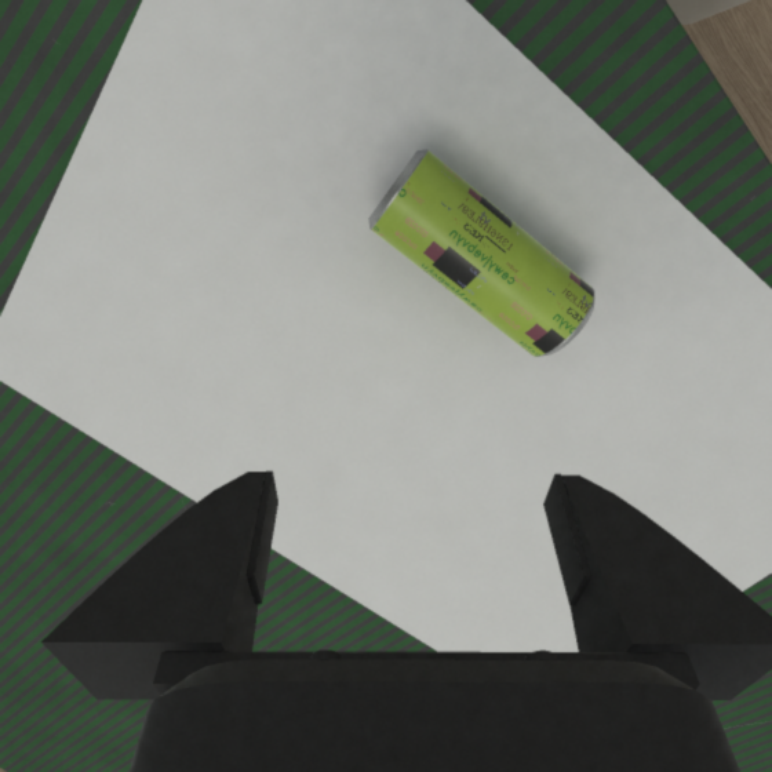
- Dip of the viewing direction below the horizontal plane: 64 degrees
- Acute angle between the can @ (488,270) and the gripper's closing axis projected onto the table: 36 degrees
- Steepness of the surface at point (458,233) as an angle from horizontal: 11 degrees
